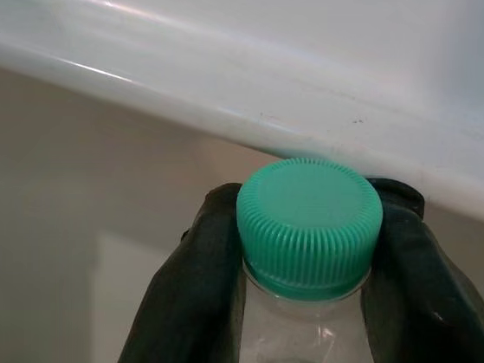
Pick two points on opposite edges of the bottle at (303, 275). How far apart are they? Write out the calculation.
Real size ≈ 2.5 cm
Edge pixels: (248, 275), (366, 276)
Apparent size = sqrt((366 - 248)^2 + (276 - 275)^2) = 118 px
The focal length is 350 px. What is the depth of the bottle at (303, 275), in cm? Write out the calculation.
Depth = focal length * real size / apparent size = 350 * 2.5 / 118 = 7.4 cm
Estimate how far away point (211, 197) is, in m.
0.08
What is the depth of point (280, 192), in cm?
7.5
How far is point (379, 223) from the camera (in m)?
0.07
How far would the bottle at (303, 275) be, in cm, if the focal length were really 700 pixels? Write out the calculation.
Depth = focal length * real size / apparent size = 700 * 2.5 / 118 = 14.8 cm
